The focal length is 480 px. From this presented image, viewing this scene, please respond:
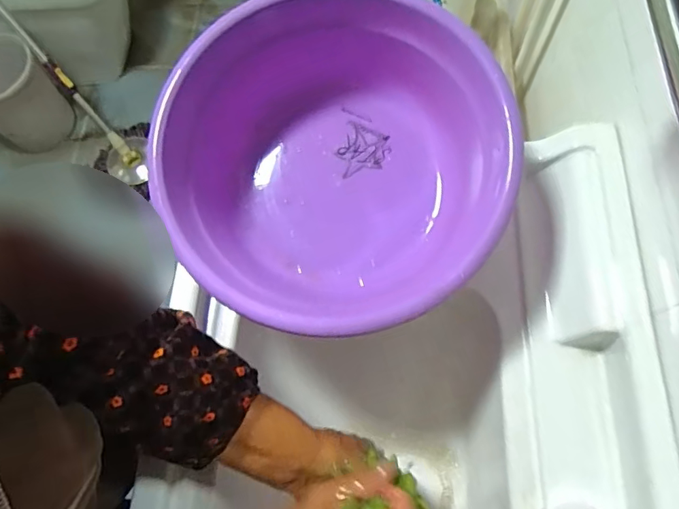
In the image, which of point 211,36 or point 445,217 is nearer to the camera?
point 211,36

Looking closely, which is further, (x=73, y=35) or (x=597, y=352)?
(x=73, y=35)

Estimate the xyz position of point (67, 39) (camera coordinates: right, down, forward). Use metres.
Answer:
(-0.767, -0.605, 1.346)

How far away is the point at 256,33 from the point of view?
458 millimetres

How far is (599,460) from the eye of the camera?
43.5cm

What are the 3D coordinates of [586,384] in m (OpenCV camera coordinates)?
(0.237, 0.125, 0.461)

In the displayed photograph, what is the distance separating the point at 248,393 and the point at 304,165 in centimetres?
26.2

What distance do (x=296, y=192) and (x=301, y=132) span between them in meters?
0.070

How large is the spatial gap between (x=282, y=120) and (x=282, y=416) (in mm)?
313

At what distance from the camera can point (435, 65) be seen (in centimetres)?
45.7

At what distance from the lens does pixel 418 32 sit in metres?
0.438

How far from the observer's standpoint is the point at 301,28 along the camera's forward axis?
0.469 m

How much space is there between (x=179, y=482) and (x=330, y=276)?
0.237 metres

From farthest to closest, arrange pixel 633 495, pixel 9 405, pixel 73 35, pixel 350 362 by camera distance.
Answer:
pixel 73 35 > pixel 350 362 > pixel 633 495 > pixel 9 405

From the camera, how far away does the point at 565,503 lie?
1.417ft

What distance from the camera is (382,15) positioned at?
1.454 feet

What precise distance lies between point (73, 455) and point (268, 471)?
0.169 meters

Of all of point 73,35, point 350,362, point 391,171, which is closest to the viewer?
point 391,171

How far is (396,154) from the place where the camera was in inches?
20.77

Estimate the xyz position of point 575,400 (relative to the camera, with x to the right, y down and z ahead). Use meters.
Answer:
(0.228, 0.140, 0.462)

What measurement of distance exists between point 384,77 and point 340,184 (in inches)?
4.78

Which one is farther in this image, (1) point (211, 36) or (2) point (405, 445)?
(2) point (405, 445)

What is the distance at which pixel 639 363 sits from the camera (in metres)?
0.435
